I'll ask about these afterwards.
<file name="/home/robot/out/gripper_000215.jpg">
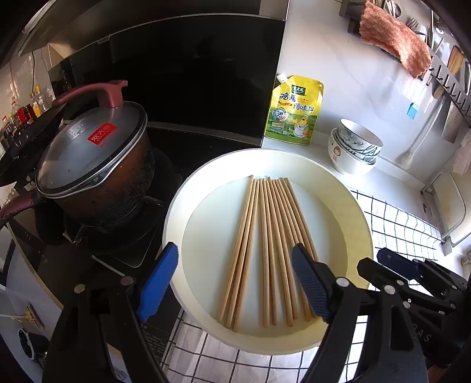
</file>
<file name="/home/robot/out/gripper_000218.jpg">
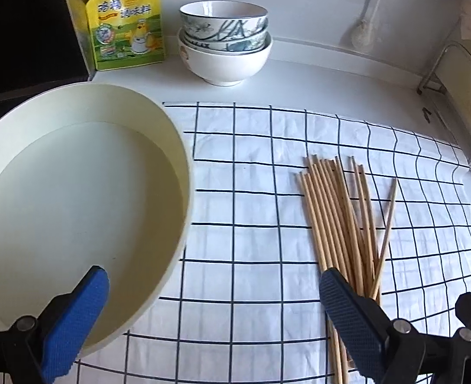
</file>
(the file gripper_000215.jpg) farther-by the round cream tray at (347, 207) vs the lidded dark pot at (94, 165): 5 in
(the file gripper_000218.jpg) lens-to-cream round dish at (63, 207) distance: 9 in
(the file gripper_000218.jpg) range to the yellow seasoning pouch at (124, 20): 13 in
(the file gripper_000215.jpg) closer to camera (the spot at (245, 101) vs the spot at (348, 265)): The spot at (348, 265)
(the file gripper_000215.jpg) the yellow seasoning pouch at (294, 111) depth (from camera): 15 in
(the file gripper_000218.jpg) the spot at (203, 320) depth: 9 in
